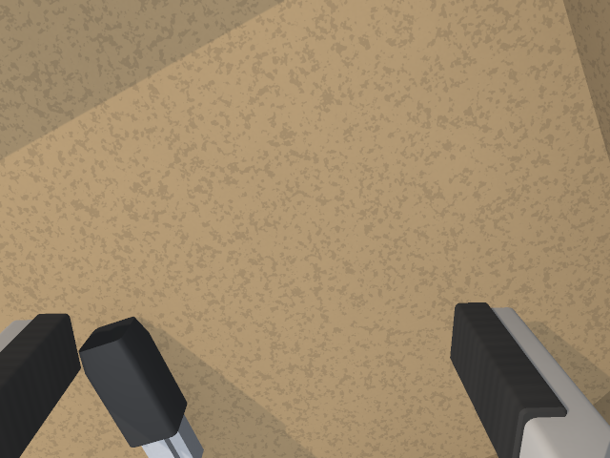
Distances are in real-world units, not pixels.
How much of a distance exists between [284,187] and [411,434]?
8.3 centimetres

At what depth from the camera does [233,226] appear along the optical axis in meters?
0.119

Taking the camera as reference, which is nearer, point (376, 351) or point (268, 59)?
point (268, 59)

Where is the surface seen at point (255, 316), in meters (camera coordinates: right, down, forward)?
(-0.013, 0.023, 0.128)

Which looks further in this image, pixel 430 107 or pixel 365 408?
pixel 365 408

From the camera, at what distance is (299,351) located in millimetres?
132

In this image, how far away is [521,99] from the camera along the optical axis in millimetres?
108

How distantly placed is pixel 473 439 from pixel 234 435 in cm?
7.0

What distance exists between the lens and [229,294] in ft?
0.412

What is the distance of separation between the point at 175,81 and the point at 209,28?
14 mm

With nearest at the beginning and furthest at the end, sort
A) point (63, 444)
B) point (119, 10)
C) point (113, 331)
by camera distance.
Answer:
1. point (119, 10)
2. point (113, 331)
3. point (63, 444)

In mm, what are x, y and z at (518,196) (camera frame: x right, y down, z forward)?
(51, -8, 116)

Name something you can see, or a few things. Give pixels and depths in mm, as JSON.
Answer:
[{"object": "bin", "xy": [307, 206], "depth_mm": 117}, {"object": "plug", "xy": [139, 390], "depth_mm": 120}]

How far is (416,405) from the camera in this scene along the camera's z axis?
0.138m

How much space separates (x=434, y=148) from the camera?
112 millimetres

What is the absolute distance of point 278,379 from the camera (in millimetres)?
135

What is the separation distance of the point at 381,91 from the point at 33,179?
85 mm

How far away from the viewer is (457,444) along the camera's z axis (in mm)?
142
